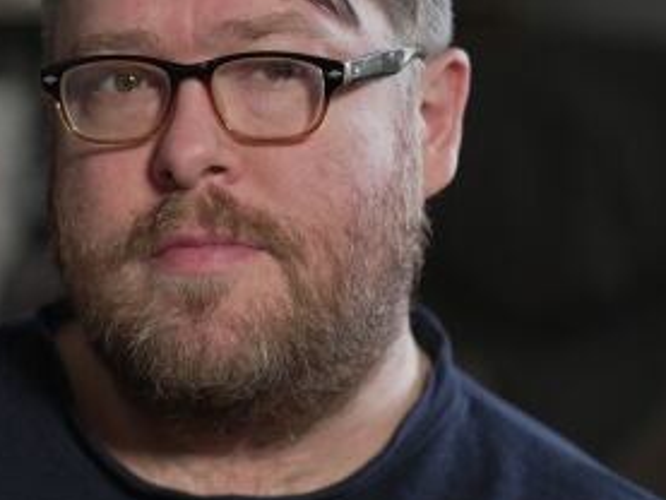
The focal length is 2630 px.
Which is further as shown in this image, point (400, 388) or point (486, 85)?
point (486, 85)

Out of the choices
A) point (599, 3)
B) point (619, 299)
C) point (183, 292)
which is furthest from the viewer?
point (599, 3)

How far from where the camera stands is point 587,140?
280cm

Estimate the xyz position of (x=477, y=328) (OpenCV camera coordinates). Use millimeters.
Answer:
(154, 83, 2816)

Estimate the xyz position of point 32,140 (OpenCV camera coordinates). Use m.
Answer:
(-0.37, -0.14, 3.25)

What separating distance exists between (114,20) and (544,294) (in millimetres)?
1437

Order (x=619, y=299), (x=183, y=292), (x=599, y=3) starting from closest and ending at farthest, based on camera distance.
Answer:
1. (x=183, y=292)
2. (x=619, y=299)
3. (x=599, y=3)

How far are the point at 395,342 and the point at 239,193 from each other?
0.16 metres

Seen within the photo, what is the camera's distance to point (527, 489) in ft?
4.68

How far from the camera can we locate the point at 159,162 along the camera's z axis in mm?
1361

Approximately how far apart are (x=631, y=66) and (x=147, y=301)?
1657 millimetres

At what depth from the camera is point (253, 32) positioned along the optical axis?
137cm

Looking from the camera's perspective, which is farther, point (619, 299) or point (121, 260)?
point (619, 299)

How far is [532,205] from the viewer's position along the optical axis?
278cm

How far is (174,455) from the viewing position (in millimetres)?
1436

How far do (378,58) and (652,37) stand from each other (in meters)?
1.94

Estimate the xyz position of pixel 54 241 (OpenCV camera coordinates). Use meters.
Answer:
(-0.15, 0.00, 1.44)

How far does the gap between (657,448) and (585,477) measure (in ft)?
3.73

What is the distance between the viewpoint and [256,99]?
4.49 feet

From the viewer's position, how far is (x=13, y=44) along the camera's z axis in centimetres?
335

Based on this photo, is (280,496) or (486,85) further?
(486,85)

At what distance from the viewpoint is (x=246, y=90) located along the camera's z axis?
1369 mm

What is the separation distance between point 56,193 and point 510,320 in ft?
4.70
